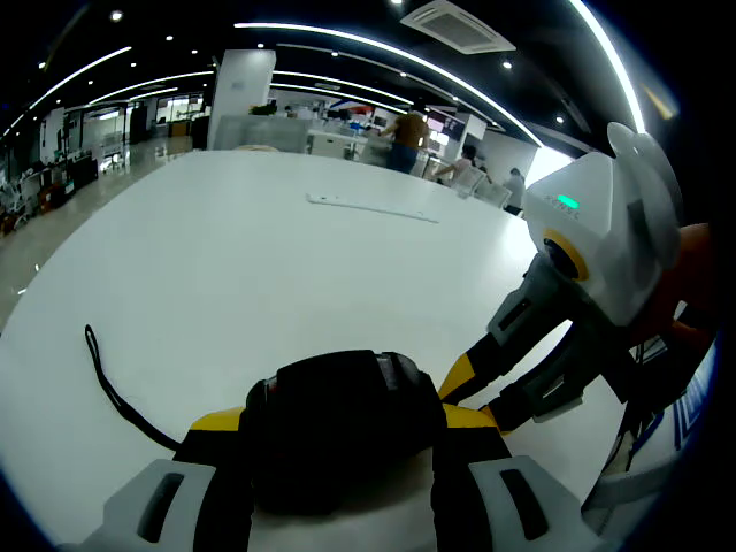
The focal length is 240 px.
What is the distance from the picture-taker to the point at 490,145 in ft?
16.262

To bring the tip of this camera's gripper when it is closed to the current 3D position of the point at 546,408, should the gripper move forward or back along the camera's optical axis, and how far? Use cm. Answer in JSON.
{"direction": "back", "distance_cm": 2.7}

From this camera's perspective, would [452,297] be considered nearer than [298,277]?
No

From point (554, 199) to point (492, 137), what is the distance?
289.48 inches

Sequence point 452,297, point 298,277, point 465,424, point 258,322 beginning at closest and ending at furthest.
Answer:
point 465,424, point 258,322, point 298,277, point 452,297

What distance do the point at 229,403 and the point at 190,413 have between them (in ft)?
0.094

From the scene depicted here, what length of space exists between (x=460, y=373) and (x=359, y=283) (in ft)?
0.483

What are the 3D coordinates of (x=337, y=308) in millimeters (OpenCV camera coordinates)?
(-15, 15, 224)

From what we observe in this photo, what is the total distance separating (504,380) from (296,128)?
3.839ft

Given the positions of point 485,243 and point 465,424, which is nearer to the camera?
point 465,424

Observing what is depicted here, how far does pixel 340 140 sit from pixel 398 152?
73.7 centimetres

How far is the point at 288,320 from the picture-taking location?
0.652 ft

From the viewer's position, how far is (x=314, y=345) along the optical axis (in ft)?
0.609

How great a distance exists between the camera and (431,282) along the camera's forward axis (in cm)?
30.5

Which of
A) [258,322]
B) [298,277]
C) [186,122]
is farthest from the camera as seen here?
[186,122]

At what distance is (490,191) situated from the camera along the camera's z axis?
307.1cm

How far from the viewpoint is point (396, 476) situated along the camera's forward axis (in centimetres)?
11.8

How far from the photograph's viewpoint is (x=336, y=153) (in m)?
2.711

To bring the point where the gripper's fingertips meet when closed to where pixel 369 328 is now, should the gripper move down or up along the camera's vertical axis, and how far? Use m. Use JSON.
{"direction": "up", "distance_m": 0.026}

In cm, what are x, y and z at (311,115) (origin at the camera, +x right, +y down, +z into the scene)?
(-97.5, -398.5, 440.5)

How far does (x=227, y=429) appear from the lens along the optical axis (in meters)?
0.077

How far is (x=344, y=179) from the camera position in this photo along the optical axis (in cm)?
62.0

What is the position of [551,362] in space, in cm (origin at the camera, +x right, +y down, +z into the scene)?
(10.8, 3.9, 9.7)

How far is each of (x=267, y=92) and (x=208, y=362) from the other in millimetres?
5890

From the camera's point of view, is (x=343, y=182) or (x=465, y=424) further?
(x=343, y=182)

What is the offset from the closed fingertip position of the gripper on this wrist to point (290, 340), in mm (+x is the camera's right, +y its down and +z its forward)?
(-53, -21, 68)

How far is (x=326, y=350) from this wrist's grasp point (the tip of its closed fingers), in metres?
0.075
